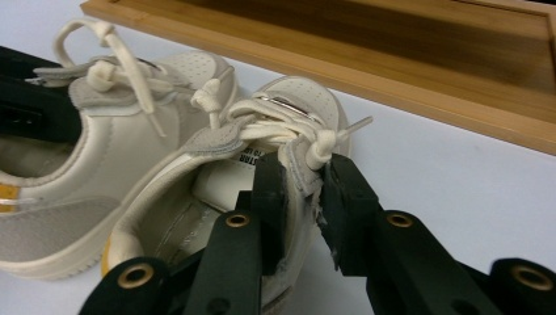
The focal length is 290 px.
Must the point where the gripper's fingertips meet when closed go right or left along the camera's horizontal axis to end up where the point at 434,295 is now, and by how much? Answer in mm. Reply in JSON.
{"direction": "right", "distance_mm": 18}

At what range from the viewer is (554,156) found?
0.601 feet

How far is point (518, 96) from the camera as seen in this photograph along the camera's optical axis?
21.4cm

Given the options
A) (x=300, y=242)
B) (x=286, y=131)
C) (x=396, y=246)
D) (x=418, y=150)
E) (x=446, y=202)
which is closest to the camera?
(x=396, y=246)

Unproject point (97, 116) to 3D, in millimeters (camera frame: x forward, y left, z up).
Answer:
(119, 76, 17)

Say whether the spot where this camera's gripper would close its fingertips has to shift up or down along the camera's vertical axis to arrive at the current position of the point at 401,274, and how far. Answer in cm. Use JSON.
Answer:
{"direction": "down", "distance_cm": 1.7}

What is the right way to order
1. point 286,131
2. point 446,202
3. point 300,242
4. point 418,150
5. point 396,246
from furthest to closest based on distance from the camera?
point 418,150
point 446,202
point 286,131
point 300,242
point 396,246

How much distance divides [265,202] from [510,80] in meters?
0.254

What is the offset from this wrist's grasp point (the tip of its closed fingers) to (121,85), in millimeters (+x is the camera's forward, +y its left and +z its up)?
(0, 71, 35)

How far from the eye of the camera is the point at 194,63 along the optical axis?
0.594 feet

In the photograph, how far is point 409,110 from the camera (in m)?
0.210

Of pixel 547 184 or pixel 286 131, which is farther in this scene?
pixel 547 184

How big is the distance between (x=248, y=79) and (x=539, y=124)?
0.209 meters

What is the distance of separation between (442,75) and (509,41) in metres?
0.096

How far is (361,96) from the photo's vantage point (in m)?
0.221

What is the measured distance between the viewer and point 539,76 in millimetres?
230

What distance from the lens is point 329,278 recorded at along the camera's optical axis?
13.6 cm

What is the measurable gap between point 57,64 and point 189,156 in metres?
0.112

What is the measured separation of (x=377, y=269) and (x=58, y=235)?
0.133m

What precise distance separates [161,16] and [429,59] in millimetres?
266

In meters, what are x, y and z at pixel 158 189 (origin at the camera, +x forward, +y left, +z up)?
(0.096, 0.040, -0.011)

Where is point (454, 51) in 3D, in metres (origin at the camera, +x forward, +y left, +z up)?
(0.253, -0.158, 0.094)

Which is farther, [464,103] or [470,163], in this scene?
[464,103]

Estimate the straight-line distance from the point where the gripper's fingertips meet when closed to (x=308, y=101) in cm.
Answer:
6.4

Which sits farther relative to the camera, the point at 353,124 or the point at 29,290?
the point at 353,124

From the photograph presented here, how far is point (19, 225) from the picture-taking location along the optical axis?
11.5 centimetres

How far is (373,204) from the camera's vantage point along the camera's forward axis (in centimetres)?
7.4
